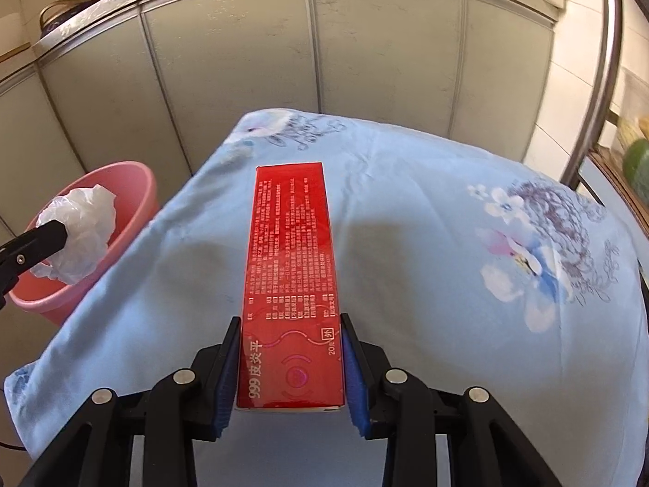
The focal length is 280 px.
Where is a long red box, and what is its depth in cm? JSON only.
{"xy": [292, 350], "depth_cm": 10.4}
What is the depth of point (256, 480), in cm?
10.9
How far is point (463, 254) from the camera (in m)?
0.18
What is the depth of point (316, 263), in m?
0.12
